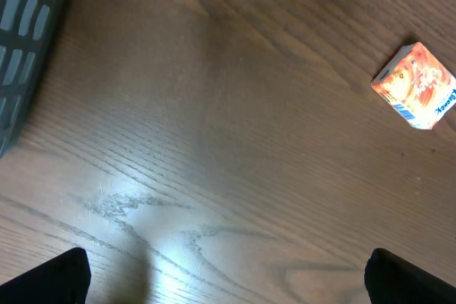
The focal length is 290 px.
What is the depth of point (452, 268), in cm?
37.2
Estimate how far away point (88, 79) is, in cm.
27.0
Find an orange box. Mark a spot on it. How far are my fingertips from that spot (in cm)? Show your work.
Where the fingertips would meet: pixel (223, 264), depth ≈ 9.5 cm
Orange box: pixel (416, 84), depth ≈ 27.8 cm
Forward = object depth − fingertip depth = 27.8 − 9.5 = 18.3 cm
Right of the fingertips ≈ 18.4 cm
Down from the fingertips ≈ -10.8 cm
Distance = √(forward² + right² + down²) = √(18.3² + 18.4² + (-10.8)²) = 28.1 cm
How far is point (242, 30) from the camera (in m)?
0.277
